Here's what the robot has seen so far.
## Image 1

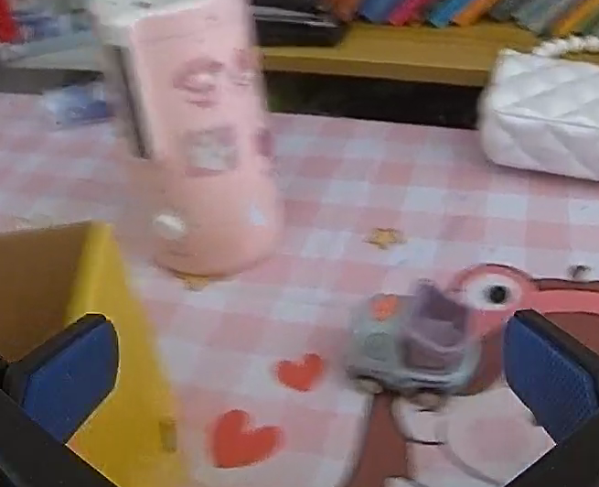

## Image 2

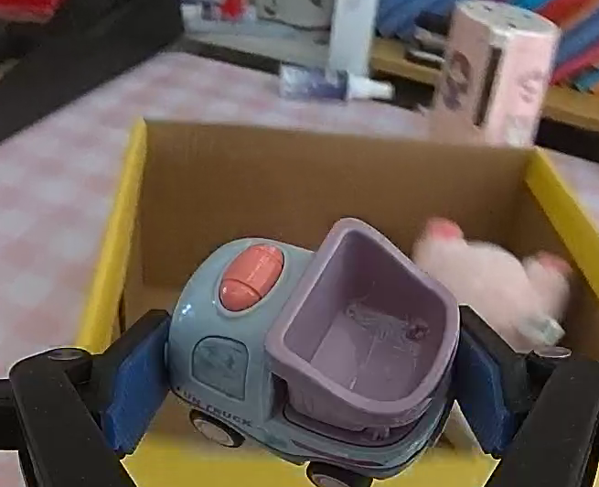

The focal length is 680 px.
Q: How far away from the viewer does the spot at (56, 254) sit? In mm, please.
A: Approximately 441 mm
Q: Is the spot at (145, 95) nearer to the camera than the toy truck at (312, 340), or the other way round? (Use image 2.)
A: The toy truck at (312, 340)
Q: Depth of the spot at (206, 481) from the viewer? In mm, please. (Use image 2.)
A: Approximately 205 mm
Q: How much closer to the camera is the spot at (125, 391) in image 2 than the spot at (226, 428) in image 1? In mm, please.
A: 203 mm
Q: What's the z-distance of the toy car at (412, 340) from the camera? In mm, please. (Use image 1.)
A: Approximately 292 mm
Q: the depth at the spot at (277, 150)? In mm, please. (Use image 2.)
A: Approximately 379 mm
